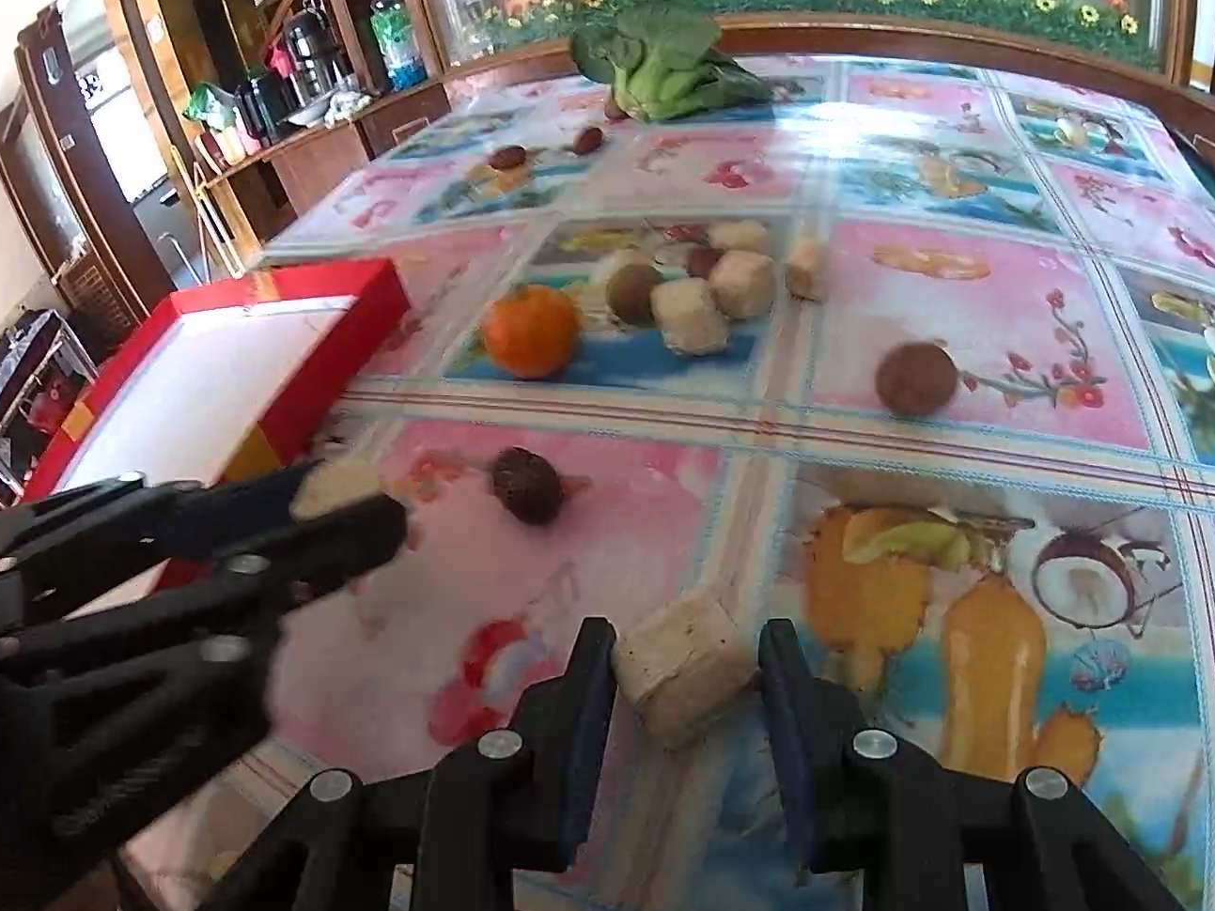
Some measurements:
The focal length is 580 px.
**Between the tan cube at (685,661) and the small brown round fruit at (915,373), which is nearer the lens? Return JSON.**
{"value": "tan cube"}

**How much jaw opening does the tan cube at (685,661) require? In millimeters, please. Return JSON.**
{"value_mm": 24}

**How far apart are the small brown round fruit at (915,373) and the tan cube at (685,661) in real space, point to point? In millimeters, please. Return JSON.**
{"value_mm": 109}

